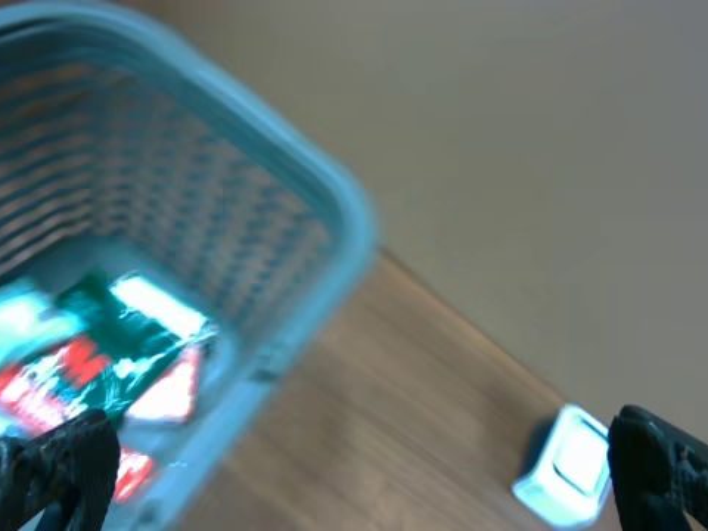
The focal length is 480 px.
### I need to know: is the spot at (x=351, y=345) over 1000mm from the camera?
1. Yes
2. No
2

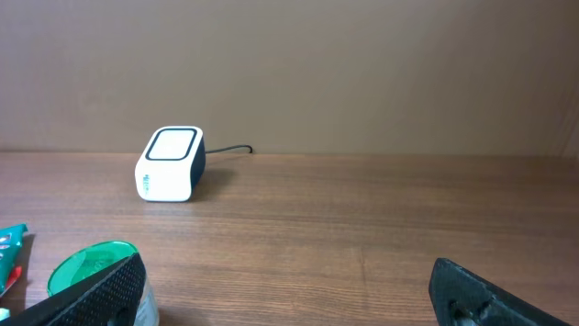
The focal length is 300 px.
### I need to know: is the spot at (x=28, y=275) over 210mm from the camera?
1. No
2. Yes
2

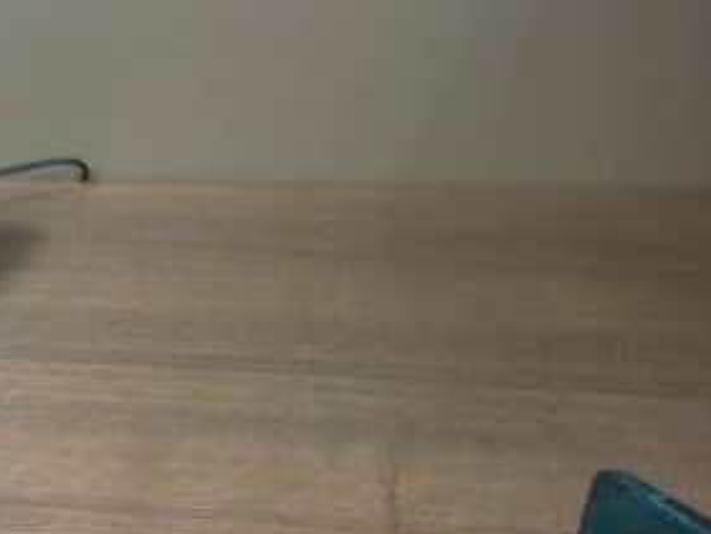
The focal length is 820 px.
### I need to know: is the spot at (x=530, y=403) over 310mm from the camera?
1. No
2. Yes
2

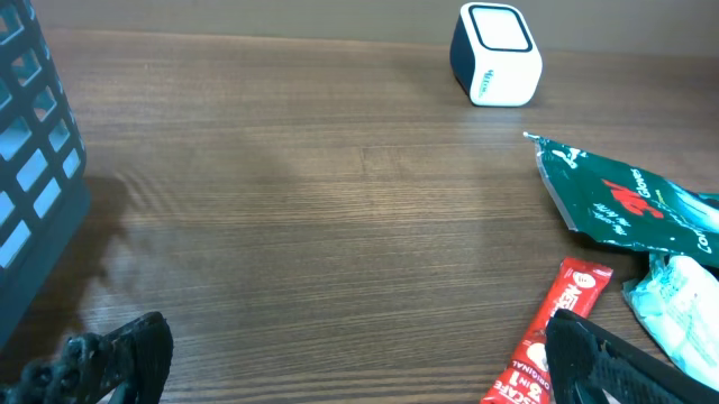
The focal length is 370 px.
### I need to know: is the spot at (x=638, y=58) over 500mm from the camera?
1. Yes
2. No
1

